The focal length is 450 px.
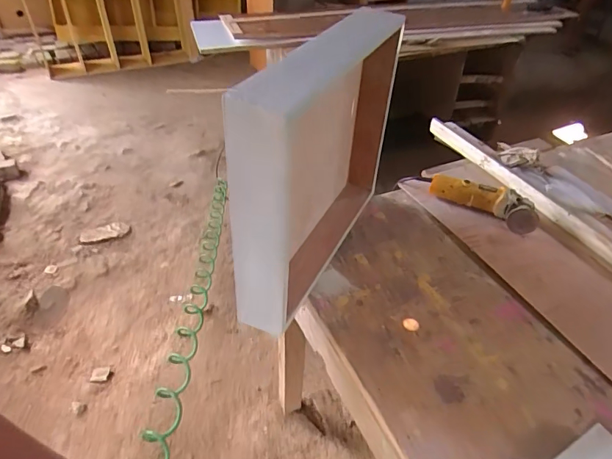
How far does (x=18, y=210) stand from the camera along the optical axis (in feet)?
6.980

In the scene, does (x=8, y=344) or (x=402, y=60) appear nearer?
(x=8, y=344)

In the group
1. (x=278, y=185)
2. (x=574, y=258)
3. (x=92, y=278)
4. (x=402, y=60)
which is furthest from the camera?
(x=402, y=60)

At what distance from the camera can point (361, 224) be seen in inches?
43.90

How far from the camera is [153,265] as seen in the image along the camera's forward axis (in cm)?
200.5

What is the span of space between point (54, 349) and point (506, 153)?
1737 mm

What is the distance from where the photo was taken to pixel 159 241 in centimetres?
214.0

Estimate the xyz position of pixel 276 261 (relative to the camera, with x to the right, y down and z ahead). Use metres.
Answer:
(-0.047, 0.051, 0.726)

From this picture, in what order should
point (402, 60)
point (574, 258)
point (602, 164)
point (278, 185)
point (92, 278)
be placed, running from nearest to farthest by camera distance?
1. point (278, 185)
2. point (574, 258)
3. point (602, 164)
4. point (92, 278)
5. point (402, 60)

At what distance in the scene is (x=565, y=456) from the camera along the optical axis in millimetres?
673

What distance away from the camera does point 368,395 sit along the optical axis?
76.7 centimetres

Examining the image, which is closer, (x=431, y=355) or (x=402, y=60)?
(x=431, y=355)

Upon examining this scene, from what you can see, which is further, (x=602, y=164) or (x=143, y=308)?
(x=143, y=308)

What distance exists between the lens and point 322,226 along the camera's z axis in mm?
1068

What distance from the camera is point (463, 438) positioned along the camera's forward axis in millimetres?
719

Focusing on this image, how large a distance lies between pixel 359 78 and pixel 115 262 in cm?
147.8

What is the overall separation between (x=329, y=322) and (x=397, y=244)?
11.10 inches

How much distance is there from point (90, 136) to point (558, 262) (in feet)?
7.992

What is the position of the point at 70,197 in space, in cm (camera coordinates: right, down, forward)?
(-116.0, -16.1, 222.8)

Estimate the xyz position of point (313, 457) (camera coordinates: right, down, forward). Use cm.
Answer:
(2.4, 70.0, 138.7)

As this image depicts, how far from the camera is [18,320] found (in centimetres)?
172.5

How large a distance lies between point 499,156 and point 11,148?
244.6cm

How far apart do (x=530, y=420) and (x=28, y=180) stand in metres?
2.470
